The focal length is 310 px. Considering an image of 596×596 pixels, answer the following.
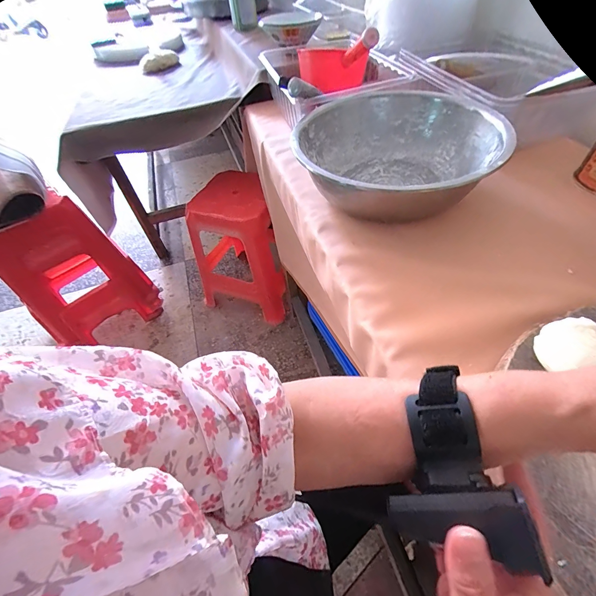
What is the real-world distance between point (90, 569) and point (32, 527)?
2.2 cm

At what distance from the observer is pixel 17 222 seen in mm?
835

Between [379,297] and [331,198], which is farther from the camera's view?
[331,198]

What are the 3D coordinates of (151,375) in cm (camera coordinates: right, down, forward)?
(-9.4, 4.9, 20.0)

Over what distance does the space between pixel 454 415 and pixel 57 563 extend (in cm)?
18.2

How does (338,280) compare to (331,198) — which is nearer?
(338,280)

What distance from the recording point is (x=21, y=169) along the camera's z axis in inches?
32.64

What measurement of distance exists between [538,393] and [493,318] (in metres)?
0.253

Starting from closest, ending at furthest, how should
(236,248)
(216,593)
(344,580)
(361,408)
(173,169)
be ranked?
(216,593), (361,408), (344,580), (236,248), (173,169)

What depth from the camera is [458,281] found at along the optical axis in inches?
16.96

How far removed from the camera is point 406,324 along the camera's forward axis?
1.303 ft

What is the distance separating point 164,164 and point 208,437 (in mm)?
2326

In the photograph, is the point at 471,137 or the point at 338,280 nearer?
the point at 338,280

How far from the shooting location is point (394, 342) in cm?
38.2

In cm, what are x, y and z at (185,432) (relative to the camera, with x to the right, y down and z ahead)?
(-6.2, 7.4, 17.2)

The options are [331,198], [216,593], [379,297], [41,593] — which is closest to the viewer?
[41,593]

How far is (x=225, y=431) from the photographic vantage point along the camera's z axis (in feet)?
0.606

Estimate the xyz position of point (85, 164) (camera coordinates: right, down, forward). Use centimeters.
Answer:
(-64.1, -40.5, 94.0)

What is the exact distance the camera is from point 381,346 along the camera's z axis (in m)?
0.381

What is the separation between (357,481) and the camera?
0.718ft

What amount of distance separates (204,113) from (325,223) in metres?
0.712

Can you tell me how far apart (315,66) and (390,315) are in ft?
2.216

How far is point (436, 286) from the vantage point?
1.407ft
